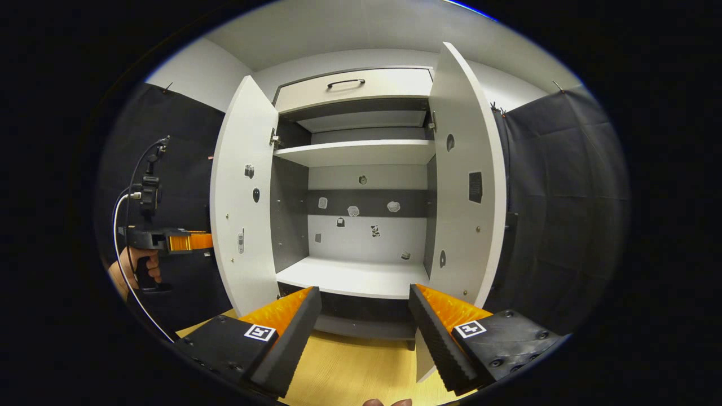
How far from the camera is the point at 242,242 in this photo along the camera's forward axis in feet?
1.052

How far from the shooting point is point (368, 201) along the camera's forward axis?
0.651 meters

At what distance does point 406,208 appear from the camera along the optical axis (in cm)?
62.9

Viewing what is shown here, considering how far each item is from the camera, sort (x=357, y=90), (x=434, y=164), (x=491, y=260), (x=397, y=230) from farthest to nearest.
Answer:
1. (x=397, y=230)
2. (x=434, y=164)
3. (x=357, y=90)
4. (x=491, y=260)

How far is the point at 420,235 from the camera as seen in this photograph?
631mm

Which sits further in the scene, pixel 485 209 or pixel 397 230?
pixel 397 230

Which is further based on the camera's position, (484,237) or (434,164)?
(434,164)

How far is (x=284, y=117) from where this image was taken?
0.396 metres

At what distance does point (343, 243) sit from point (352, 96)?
597 millimetres

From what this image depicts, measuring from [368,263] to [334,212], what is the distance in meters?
0.262

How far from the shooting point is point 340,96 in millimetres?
332

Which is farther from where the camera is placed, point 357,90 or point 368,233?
point 368,233

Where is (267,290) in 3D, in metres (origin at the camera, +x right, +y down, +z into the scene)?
(-0.273, 0.242, 0.389)

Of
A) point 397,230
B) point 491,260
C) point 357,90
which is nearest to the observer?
point 491,260

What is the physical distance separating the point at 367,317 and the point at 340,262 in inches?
10.59

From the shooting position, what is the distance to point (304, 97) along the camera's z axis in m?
0.342

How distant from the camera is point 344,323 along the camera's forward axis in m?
0.492

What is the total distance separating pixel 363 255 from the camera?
68.0 cm

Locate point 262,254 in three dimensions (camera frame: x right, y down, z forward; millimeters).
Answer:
(-267, 115, 393)

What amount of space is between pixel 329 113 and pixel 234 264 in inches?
20.94

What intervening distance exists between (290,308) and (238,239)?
310 millimetres

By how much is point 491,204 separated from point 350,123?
56.9 centimetres

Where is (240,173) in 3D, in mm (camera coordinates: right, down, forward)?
(-276, -111, 300)
